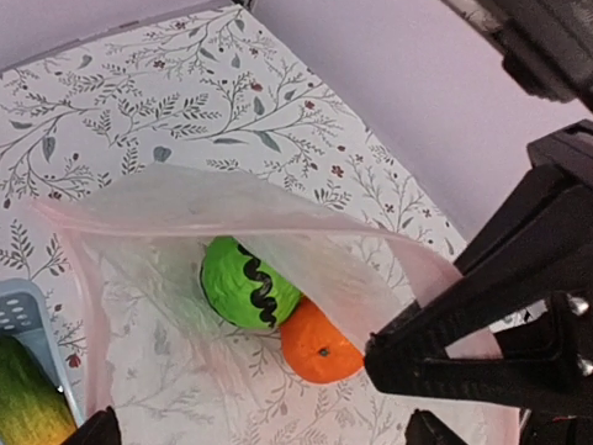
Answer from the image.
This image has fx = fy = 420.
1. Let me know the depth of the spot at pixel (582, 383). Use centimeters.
8.9
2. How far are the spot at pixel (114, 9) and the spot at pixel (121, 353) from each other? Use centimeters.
42.9
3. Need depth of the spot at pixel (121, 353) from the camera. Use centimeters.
31.1
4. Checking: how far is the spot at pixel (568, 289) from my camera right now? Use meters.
0.080
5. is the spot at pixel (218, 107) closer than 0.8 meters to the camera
Yes
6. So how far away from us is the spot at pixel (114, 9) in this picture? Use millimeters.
466
